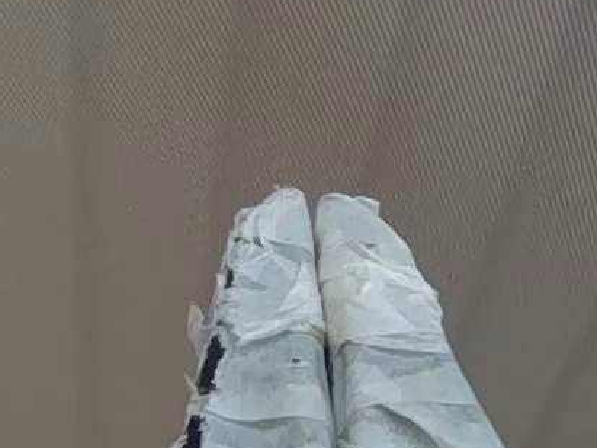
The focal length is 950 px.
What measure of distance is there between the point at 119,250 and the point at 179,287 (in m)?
0.024

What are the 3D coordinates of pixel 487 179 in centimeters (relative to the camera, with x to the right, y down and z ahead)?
(5.3, -1.3, 27.2)

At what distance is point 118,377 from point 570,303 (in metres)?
0.156

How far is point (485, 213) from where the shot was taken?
280 mm

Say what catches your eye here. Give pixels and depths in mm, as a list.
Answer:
- ribbed cabinet door [173,38]: 242 mm

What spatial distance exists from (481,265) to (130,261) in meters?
0.110

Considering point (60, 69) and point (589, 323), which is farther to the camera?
point (589, 323)

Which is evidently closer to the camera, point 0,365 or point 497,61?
point 497,61

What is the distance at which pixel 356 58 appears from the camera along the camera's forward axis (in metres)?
0.246

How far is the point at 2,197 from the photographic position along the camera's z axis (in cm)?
27.5

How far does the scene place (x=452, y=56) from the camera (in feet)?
0.806

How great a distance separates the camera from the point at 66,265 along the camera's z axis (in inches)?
11.57

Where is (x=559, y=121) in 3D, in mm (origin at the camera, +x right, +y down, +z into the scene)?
(70, -27, 259)

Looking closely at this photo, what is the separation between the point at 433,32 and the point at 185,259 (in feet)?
0.343

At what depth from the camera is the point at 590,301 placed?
0.304m

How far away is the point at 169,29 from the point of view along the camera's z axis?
0.788ft

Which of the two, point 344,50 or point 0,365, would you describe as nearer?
point 344,50

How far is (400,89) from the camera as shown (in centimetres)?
25.3
